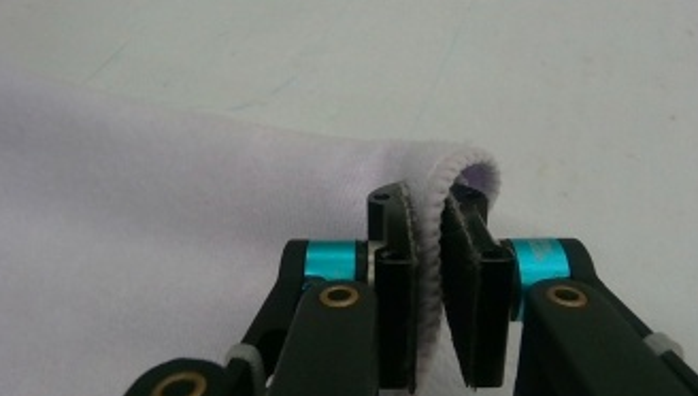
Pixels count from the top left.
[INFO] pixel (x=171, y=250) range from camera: 17.8 centimetres.
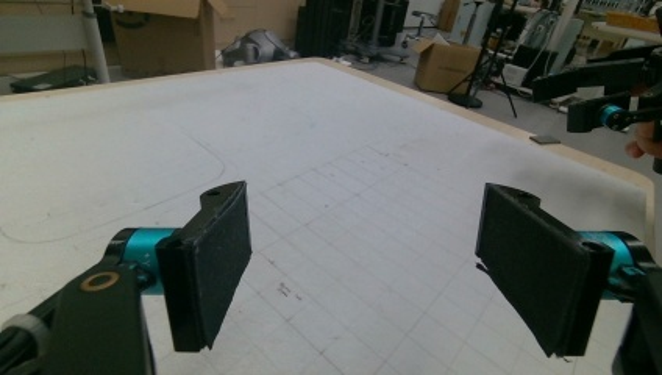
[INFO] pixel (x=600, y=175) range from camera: 37.8 centimetres.
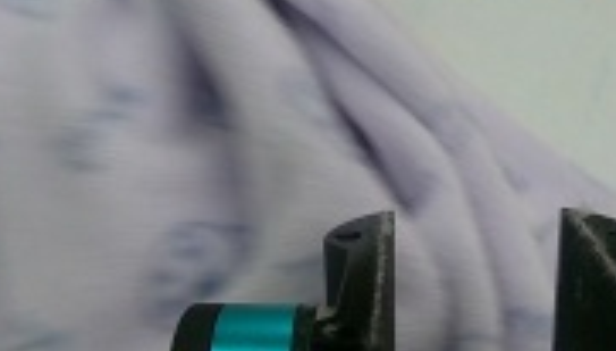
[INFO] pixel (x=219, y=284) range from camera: 14.5 centimetres.
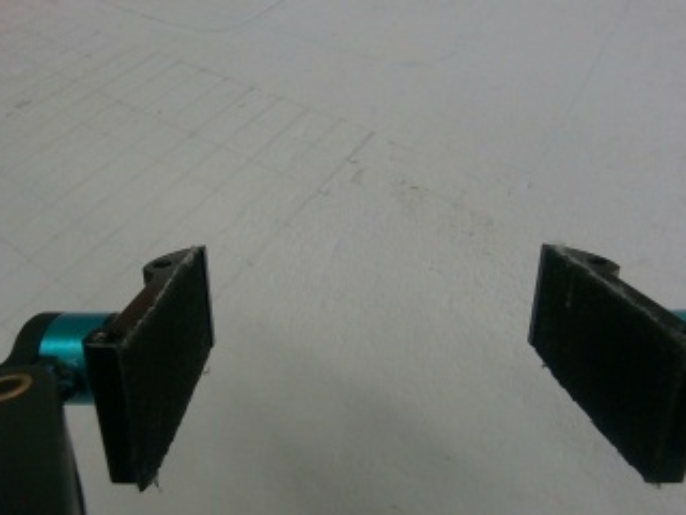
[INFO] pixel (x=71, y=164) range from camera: 22.1 centimetres.
